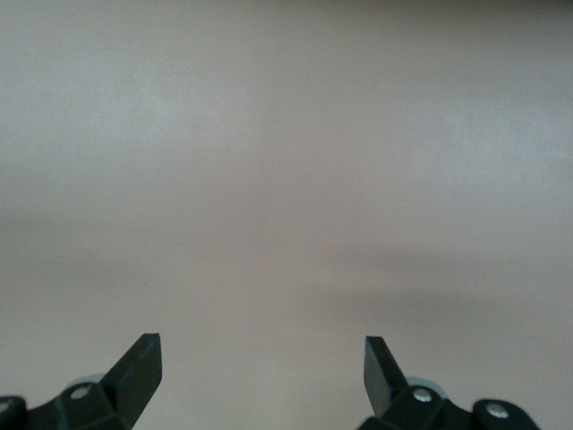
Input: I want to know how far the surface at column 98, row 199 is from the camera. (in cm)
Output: 55.0
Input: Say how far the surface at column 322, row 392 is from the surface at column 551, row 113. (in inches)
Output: 23.4
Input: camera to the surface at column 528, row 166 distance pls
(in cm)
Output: 55.2
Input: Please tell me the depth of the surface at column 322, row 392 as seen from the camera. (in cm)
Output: 60.7
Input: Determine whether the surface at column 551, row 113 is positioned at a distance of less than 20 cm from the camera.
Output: no
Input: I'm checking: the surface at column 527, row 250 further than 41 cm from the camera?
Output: yes
